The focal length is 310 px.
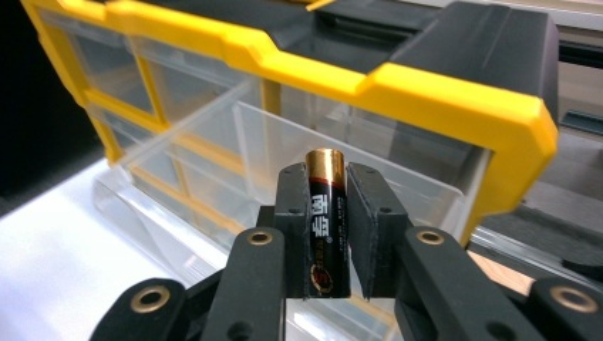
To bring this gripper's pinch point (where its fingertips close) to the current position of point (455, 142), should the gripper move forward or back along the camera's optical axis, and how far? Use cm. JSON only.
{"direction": "forward", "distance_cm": 2.9}

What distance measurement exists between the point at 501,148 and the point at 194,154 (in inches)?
5.21

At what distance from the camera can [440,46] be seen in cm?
15.3

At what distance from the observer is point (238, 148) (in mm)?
176

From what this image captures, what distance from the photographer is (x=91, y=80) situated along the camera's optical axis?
0.311 metres

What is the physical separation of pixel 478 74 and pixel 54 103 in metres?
1.482

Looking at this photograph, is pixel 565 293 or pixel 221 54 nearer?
pixel 565 293

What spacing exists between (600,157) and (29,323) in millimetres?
2217

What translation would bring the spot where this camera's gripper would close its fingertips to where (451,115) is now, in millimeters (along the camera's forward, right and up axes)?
(6, 49, 28)

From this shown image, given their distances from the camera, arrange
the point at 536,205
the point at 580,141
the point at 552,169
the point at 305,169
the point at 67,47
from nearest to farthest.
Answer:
the point at 305,169
the point at 67,47
the point at 536,205
the point at 552,169
the point at 580,141

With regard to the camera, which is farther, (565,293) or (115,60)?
(115,60)

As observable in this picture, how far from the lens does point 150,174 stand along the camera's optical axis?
0.133 metres

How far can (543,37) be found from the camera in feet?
0.536

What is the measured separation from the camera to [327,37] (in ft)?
0.601

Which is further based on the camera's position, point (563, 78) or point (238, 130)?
point (563, 78)

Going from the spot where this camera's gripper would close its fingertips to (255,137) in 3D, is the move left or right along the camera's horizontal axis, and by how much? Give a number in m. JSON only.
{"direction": "left", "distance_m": 0.033}

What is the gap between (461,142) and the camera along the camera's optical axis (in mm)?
139

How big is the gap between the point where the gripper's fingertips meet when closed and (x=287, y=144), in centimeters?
4.7

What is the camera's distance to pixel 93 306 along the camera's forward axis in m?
0.370

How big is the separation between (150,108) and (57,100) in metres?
1.235

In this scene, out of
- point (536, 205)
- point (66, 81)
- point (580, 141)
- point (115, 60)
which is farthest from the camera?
point (580, 141)

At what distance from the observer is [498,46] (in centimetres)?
15.3

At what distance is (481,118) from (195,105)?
0.191 metres

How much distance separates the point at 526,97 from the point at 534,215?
4.914 feet

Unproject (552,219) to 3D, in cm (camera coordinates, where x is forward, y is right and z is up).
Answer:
(127.5, 104.6, -20.6)

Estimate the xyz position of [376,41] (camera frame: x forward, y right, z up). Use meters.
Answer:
(0.183, 0.045, 0.076)

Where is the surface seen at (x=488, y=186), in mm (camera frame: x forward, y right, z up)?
(127, 77, -7)
